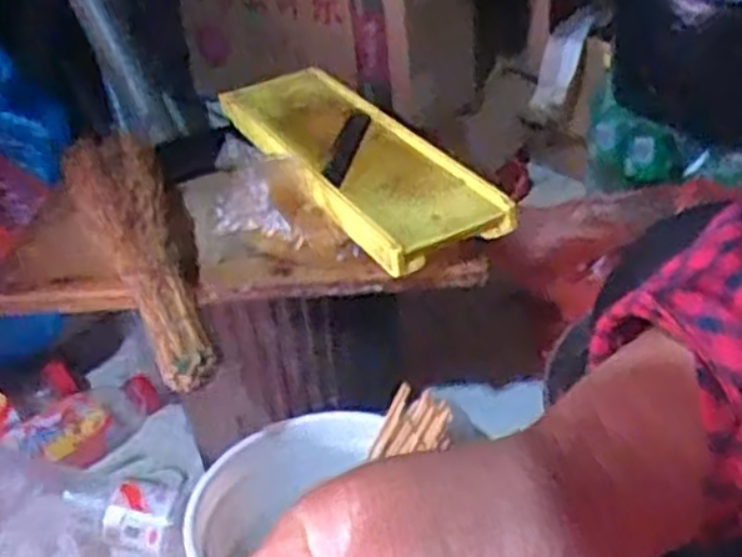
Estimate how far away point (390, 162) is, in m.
0.707
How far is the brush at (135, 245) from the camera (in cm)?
66.2
